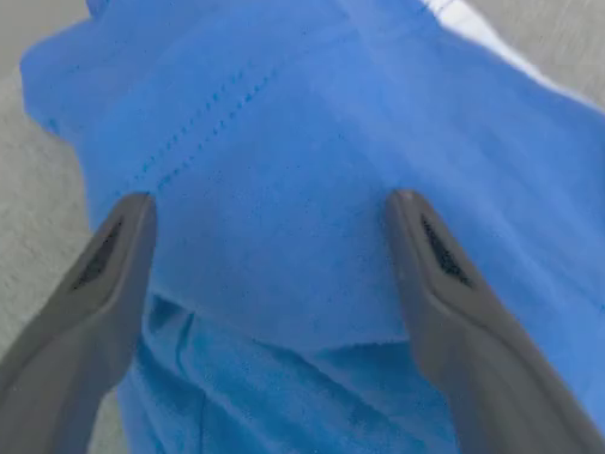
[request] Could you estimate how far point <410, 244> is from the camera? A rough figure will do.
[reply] 0.10 m
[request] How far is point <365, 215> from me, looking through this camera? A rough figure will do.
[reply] 0.12 m
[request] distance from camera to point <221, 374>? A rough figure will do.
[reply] 0.13 m
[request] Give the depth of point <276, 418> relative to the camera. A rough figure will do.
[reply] 0.12 m
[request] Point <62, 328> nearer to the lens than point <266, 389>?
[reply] yes
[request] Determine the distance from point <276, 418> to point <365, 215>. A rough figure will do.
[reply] 0.05 m
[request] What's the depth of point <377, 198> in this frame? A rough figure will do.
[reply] 0.12 m
